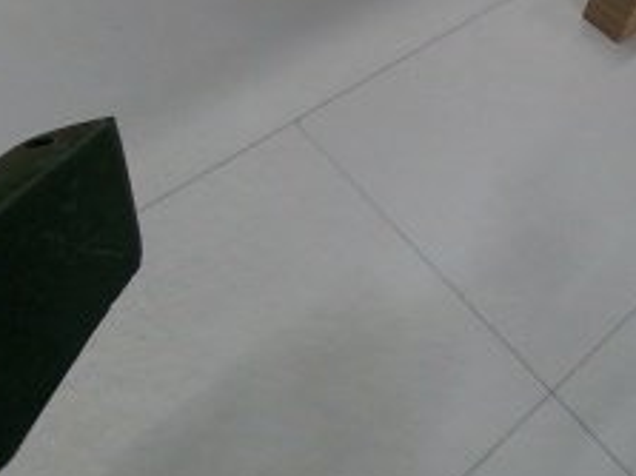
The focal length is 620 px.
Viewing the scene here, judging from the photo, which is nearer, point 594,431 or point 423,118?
point 594,431

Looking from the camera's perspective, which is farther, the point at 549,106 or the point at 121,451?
the point at 549,106

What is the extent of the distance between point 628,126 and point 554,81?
2.5 centimetres

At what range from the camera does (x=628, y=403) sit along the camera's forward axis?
0.414 feet

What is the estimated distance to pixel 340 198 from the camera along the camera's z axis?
154 millimetres

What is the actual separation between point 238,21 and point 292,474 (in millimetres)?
128

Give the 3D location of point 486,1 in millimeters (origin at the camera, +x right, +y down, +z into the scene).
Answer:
(53, -75, 187)

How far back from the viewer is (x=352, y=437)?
12.6 cm

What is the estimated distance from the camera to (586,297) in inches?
5.43

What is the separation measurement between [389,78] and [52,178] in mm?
116

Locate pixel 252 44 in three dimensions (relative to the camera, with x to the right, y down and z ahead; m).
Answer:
(-0.019, -0.057, 0.181)

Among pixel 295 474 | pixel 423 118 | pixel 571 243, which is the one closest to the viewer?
pixel 295 474

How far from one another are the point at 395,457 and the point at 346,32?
4.71 inches

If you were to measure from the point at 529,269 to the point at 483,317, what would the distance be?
0.056 feet

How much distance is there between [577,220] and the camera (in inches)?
5.83

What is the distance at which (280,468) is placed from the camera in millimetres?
124

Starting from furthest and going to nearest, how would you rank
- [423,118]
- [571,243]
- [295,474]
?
[423,118], [571,243], [295,474]

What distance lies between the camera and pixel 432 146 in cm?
16.1

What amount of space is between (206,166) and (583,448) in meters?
0.108

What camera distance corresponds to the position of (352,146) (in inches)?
6.36

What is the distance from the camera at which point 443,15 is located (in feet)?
0.605

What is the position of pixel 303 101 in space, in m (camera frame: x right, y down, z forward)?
(-0.004, -0.038, 0.170)
